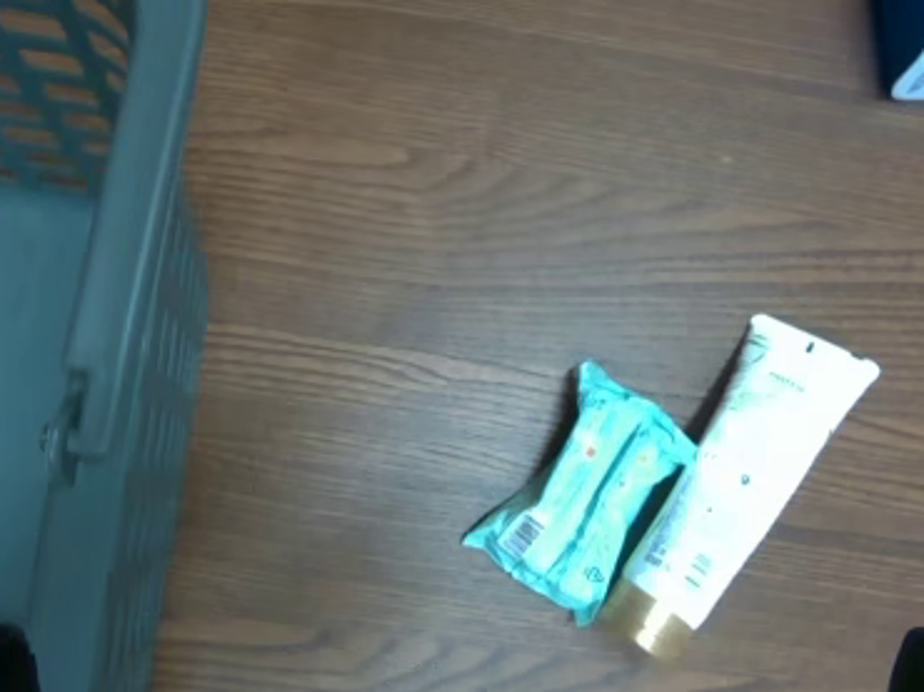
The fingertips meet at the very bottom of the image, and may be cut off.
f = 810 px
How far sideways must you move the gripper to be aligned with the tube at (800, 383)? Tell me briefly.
Approximately 0.198 m to the right.

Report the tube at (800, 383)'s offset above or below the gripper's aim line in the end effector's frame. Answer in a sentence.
The up/down move of the end effector in its own frame that lines it up with the tube at (800, 383) is 0.130 m down.

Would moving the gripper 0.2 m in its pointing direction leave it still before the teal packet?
yep

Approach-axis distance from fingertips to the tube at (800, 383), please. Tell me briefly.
Approximately 0.344 m.

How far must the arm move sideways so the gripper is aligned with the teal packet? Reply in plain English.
0.054 m to the right to line up with the teal packet.

